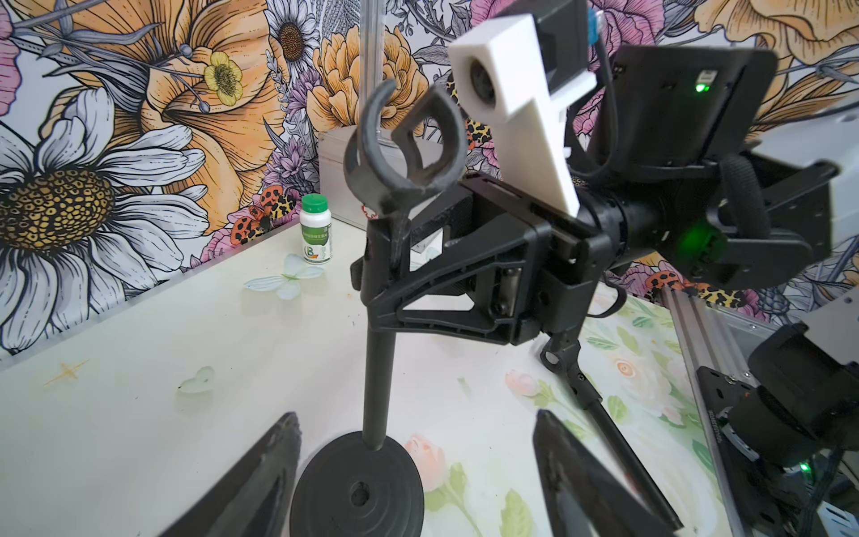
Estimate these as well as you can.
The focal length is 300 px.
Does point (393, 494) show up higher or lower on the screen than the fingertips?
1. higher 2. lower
2
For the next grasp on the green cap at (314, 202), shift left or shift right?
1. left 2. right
1
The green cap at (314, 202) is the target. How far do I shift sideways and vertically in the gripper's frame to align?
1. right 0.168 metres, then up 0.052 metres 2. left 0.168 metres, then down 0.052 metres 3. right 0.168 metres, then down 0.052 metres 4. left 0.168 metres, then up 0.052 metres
2
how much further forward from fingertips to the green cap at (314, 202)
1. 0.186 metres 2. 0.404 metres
2
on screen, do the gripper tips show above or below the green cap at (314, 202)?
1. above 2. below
2
